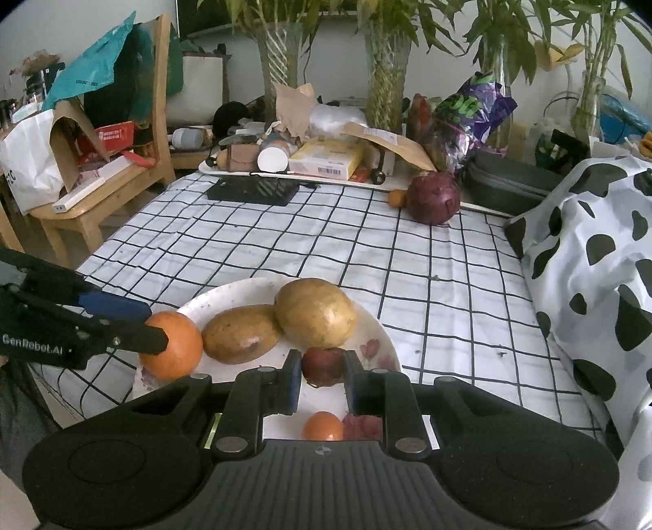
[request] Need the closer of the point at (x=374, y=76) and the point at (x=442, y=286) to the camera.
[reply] The point at (x=442, y=286)
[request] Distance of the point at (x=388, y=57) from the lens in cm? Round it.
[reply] Roughly 44cm
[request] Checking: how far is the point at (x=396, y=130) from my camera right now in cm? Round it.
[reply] Roughly 54cm
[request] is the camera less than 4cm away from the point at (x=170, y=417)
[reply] No
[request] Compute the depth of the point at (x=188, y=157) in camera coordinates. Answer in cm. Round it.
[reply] Roughly 90cm
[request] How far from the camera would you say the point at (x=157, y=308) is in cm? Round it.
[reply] Roughly 29cm
